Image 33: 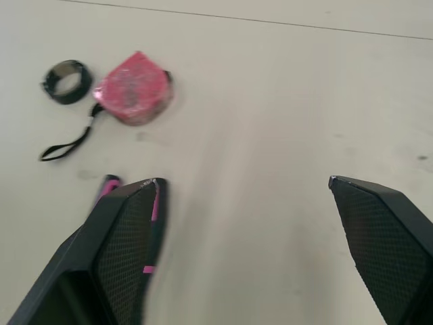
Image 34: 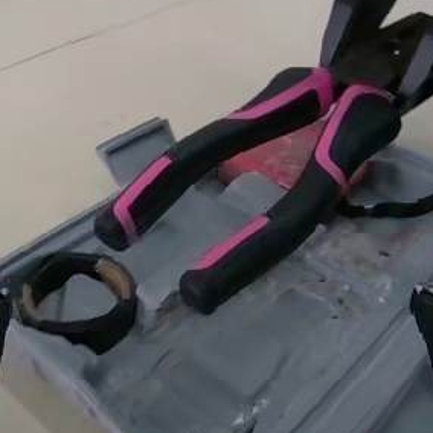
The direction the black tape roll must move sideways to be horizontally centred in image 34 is right.
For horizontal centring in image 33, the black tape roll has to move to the right.
